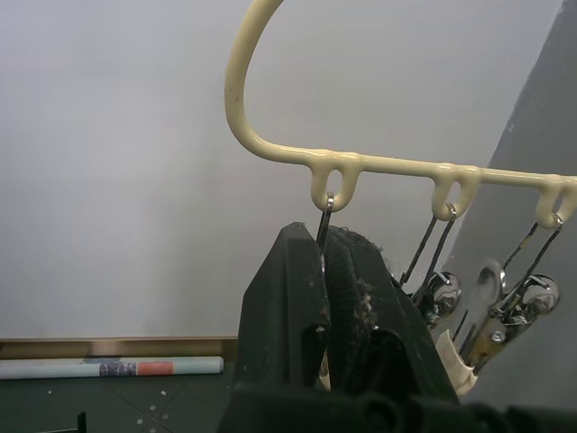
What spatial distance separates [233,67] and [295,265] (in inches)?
2.14

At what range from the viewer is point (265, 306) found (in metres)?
0.07

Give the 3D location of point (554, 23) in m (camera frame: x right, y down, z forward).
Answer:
(0.560, -0.410, 0.731)

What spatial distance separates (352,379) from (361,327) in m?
0.01

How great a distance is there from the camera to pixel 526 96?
78.9cm

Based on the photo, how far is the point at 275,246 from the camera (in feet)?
0.28

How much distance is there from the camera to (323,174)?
0.372 feet

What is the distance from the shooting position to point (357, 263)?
76 millimetres

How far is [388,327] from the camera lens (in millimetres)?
63

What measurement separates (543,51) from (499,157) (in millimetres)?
240

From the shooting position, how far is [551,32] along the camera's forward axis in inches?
29.04

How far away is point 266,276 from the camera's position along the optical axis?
0.07 meters

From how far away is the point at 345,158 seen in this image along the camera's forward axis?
113mm

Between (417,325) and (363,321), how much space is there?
0.01m

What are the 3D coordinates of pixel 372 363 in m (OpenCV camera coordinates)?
(0.015, 0.026, 0.064)

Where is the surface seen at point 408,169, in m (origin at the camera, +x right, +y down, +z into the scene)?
(0.043, -0.017, 0.124)

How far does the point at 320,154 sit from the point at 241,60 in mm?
37
